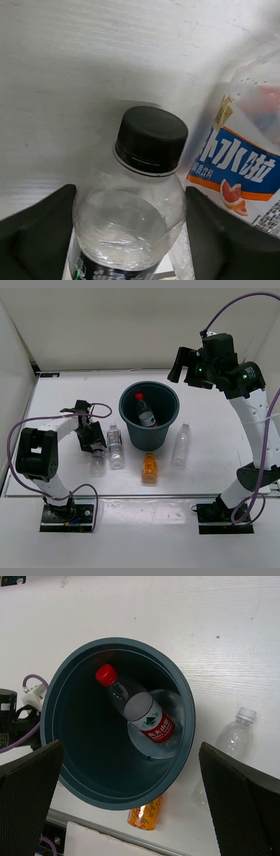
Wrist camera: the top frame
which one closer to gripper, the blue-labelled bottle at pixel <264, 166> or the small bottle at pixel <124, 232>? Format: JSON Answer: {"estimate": "small bottle"}
